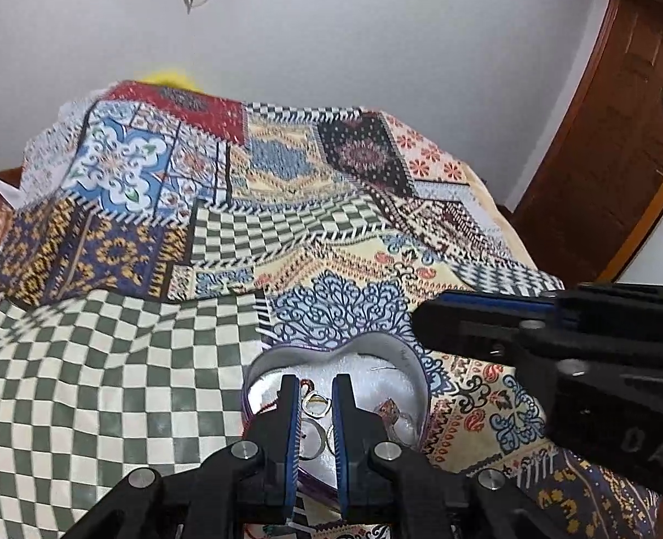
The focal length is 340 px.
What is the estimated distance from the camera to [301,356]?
0.178 meters

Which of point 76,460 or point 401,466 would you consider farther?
point 76,460

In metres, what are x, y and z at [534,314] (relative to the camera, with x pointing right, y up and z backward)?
(0.066, -0.013, -0.094)

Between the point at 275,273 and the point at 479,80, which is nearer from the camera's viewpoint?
the point at 275,273

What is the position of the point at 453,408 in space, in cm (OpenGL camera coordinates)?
(7.5, -8.3, -18.4)

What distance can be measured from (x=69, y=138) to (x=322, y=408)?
422mm

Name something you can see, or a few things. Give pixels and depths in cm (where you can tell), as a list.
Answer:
- heart-shaped tin (353,346): 18.9 cm
- ring (316,400)

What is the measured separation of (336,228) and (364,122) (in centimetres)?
41.2

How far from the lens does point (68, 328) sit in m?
0.165

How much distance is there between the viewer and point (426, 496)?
0.189 ft

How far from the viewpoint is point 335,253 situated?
0.965 feet

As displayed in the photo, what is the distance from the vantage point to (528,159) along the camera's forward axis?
181.5 centimetres

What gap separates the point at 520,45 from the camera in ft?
4.030

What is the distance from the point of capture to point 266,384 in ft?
0.533

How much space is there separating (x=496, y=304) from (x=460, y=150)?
69.94 inches

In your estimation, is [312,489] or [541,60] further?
[541,60]

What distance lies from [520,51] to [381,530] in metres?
1.943

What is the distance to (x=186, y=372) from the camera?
0.178 metres
